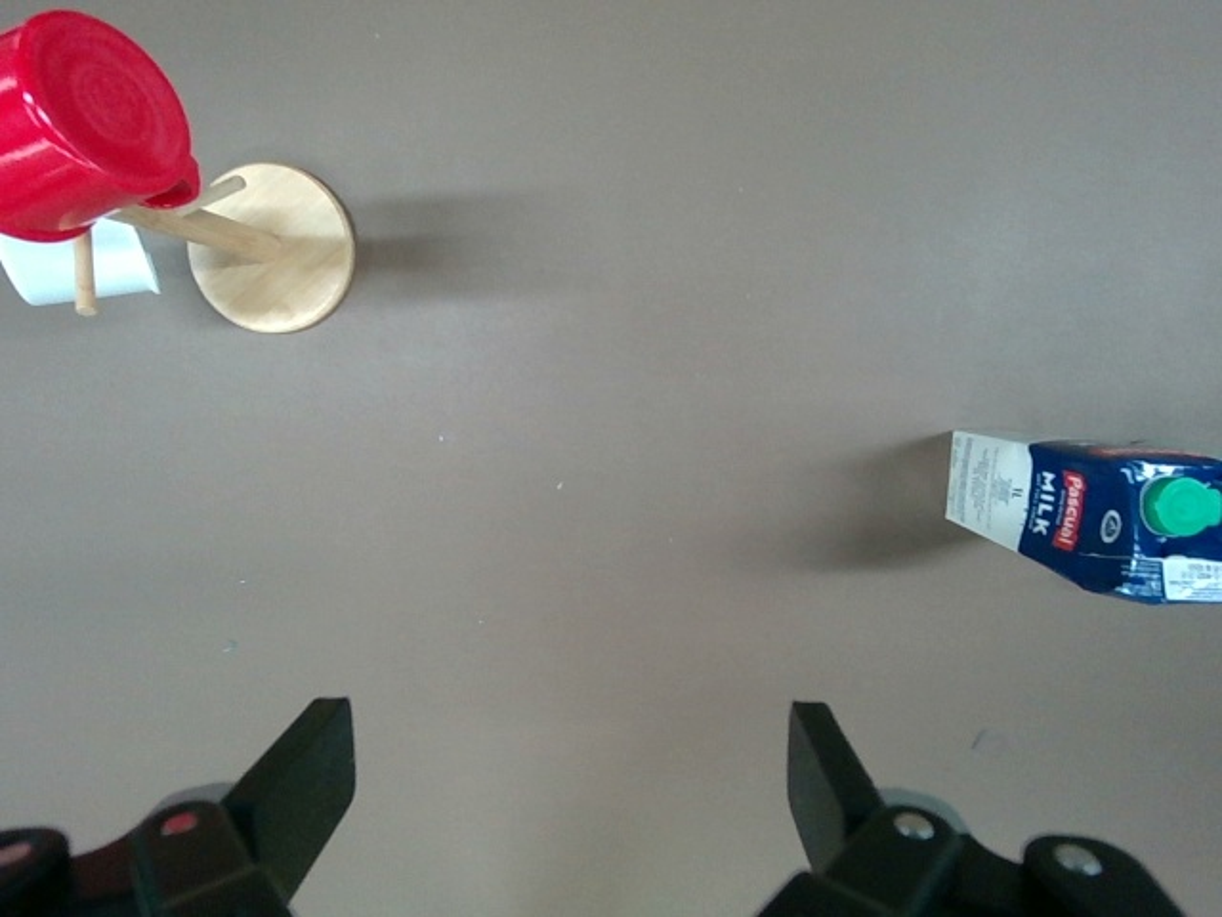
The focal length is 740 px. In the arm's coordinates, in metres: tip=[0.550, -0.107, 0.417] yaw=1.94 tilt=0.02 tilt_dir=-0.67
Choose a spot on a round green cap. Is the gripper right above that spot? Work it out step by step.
Round green cap: pixel (1180, 507)
Spot straight below the gripper: (616, 491)
Gap right in the picture ≈ 0.298 m
Gap up in the picture ≈ 0.012 m (measured in the arm's xy plane; from this camera angle, the point appears below the landing spot)
Picture right, in the arm's axes = (cos(yaw), sin(yaw)) = (cos(1.94), sin(1.94)) = (-0.361, 0.933)
Picture up, in the arm's axes = (-sin(yaw), cos(yaw)) = (-0.933, -0.361)
Move = gap right * picture right + gap up * picture up = 0.298 * (-0.361, 0.933) + 0.012 * (-0.933, -0.361) = (-0.119, 0.274) m
New position = tip + move = (0.550, -0.107) + (-0.119, 0.274) = (0.431, 0.167) m
Distance to move = sqrt((-0.119)^2 + 0.274^2) = 0.299 m
Lined up (within 0.02 m)? 0.299 >= 0.02, so no
